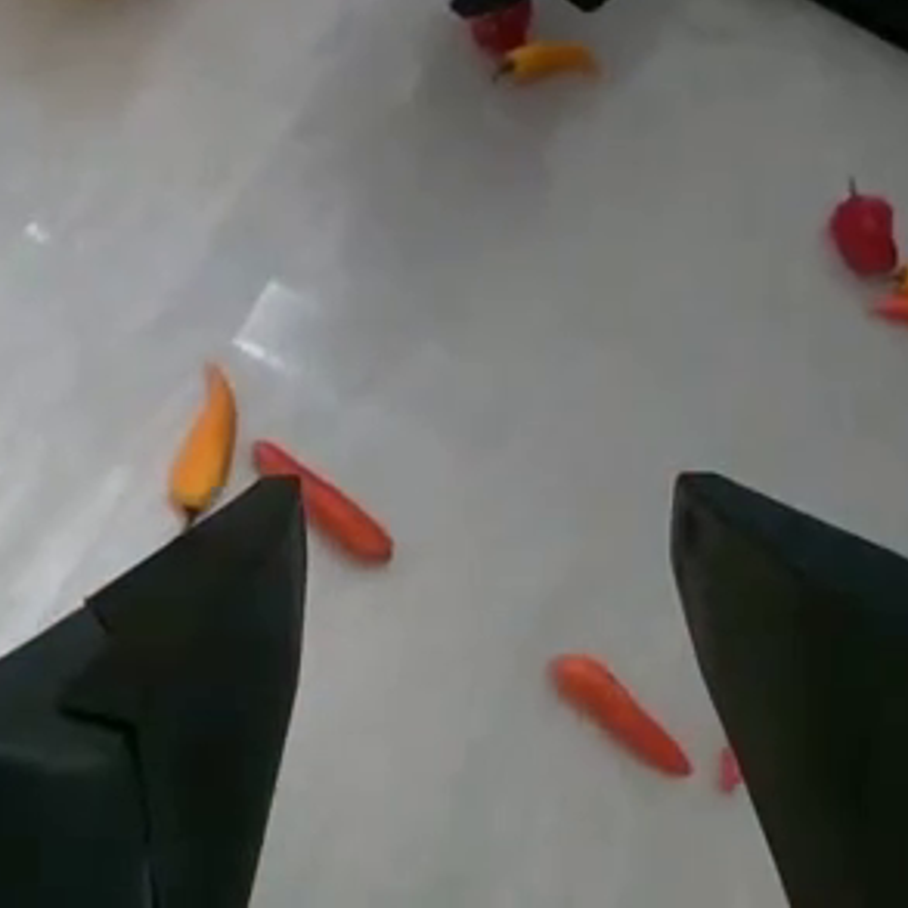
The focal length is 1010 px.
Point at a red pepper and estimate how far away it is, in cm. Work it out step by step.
Location: (863, 215)
Edge pixels: (863, 193), (863, 274)
Apparent size = 274 - 193 = 81 px
Physical size: about 3.9 cm
Depth = focal length * physical size / apparent size = 1010 * 3.9 / 81 = 48.6 cm
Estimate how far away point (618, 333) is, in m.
0.42
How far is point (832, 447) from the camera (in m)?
0.42
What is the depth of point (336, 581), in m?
0.34
